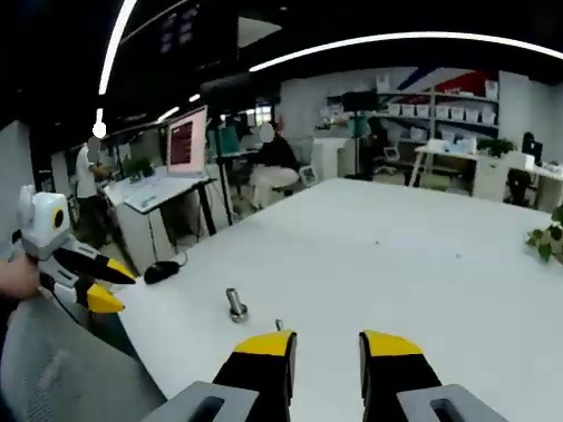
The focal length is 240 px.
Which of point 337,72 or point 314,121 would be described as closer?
point 337,72

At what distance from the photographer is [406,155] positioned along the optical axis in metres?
4.37

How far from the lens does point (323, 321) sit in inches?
14.26

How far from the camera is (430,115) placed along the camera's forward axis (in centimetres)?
388.0

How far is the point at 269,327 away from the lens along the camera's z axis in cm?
36.7

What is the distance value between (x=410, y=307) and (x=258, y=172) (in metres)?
2.48

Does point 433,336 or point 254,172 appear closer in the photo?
point 433,336

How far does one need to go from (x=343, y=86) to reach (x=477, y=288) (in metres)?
5.81

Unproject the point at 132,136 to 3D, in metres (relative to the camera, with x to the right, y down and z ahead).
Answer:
(-3.847, -1.913, 4.895)

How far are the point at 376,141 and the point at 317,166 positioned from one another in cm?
165.9

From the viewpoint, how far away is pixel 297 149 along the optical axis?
9.346 feet

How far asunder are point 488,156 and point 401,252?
2.90 metres

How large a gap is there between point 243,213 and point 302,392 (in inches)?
98.45

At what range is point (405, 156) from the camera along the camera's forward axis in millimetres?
4382

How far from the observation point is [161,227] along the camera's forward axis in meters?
2.00

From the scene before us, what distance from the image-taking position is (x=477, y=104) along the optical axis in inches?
121.92

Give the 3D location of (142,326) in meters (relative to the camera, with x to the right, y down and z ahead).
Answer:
(-0.304, 0.230, 0.389)

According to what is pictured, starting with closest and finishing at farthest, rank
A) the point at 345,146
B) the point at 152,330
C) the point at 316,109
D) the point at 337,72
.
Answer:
the point at 152,330
the point at 345,146
the point at 337,72
the point at 316,109

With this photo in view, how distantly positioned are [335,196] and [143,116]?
5.94m

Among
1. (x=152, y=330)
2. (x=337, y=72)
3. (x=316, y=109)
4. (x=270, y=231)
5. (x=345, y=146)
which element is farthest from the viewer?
(x=316, y=109)

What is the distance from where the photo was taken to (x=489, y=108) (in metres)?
2.92

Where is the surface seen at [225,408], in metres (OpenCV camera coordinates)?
(-0.018, 0.051, 0.045)

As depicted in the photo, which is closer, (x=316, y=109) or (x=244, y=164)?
(x=244, y=164)
